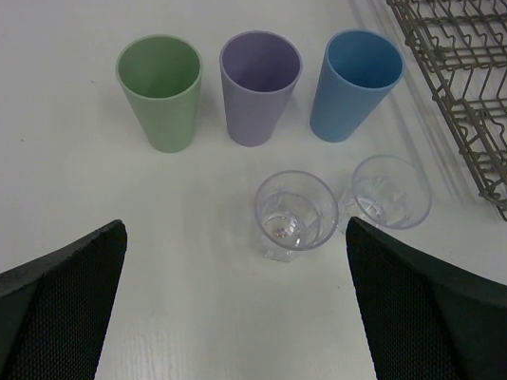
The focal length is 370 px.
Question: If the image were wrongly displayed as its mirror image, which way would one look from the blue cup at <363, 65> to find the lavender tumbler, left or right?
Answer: right

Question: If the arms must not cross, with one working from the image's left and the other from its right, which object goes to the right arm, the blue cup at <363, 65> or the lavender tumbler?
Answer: the blue cup

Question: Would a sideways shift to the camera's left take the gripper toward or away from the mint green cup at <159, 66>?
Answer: toward

